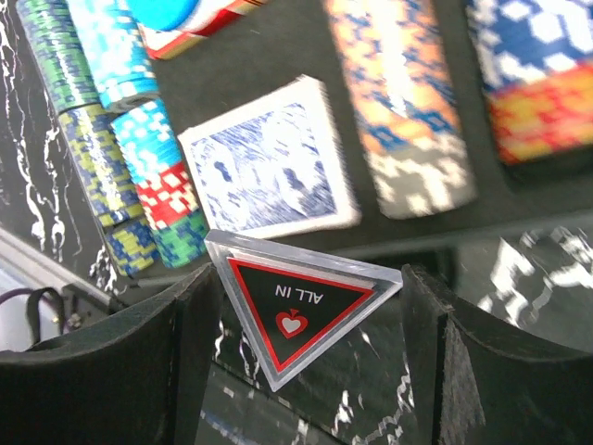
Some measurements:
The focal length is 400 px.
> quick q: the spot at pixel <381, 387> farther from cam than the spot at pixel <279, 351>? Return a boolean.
true
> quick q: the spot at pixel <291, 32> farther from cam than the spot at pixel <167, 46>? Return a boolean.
false
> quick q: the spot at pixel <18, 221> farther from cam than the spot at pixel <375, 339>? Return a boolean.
true
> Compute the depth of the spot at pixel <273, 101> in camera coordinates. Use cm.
That's 18.6 centimeters.
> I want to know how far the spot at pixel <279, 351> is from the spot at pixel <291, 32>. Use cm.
Around 13.6 centimeters.
